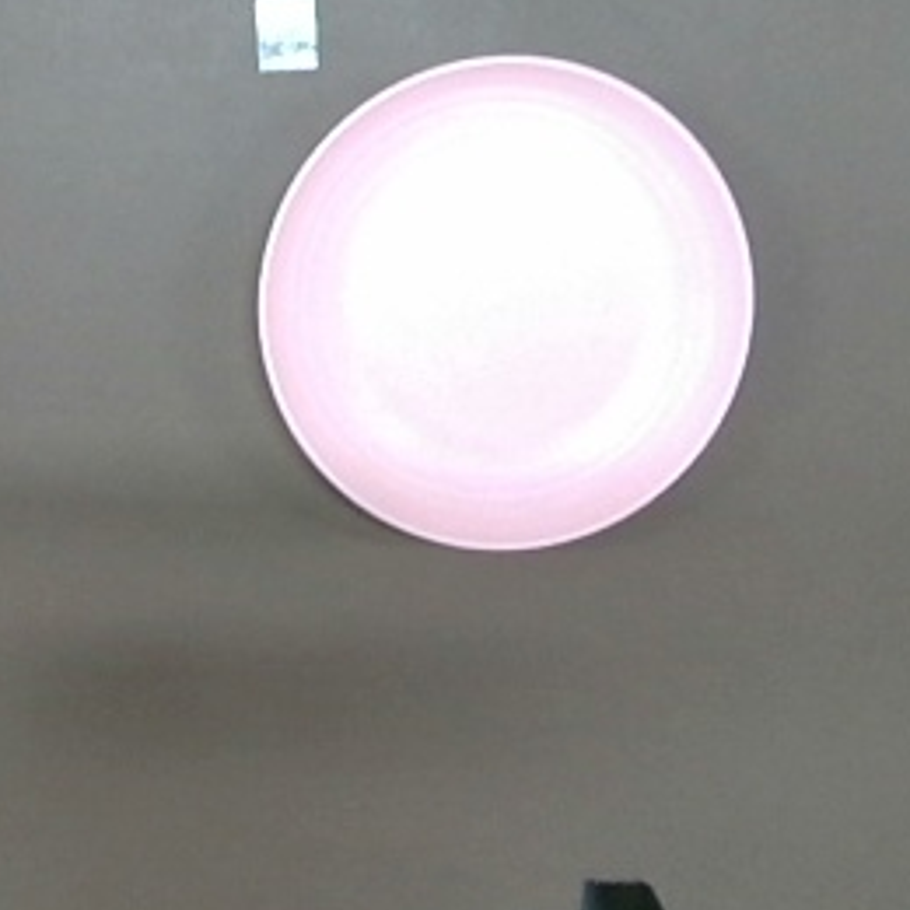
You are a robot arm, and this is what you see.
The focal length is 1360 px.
check: width of the pink plate at [505, 278] < 30 cm? Yes or no?
=> Yes.
What's the distance to the pink plate at [505, 278] from the camera position? (Unit: centimeters) Answer in a sentence.
=> Its depth is about 56.0 cm.
